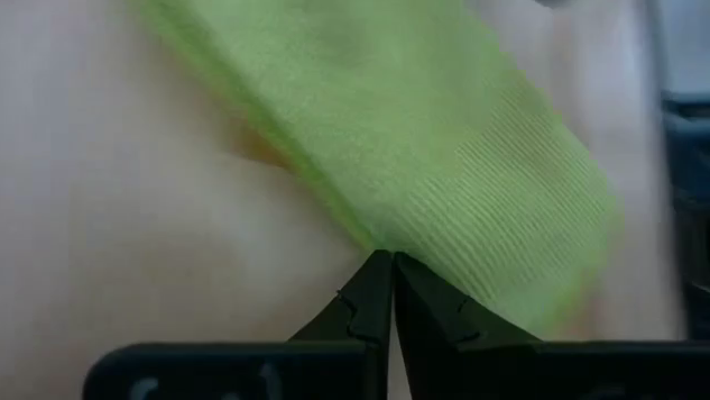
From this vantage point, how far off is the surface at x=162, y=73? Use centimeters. 9.0
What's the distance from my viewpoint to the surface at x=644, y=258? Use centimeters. 17.4
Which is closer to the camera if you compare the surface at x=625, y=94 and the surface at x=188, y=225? surface at x=188, y=225
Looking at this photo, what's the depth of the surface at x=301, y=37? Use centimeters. 10.9
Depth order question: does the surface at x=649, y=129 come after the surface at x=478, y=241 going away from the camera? yes
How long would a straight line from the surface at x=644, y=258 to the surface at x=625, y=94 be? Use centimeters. 8.8
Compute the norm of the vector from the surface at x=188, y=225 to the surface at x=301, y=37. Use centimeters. 6.3
